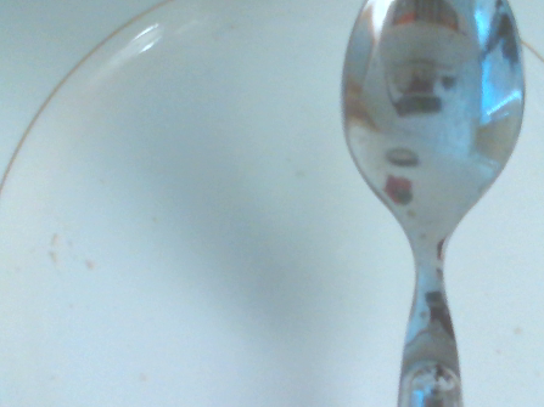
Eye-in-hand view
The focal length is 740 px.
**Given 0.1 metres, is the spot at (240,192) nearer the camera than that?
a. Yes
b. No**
b. No

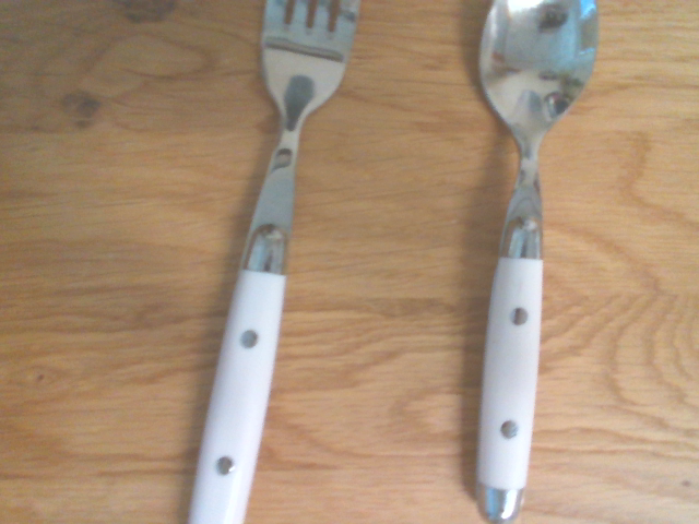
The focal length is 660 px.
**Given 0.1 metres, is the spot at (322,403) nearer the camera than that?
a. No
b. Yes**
a. No

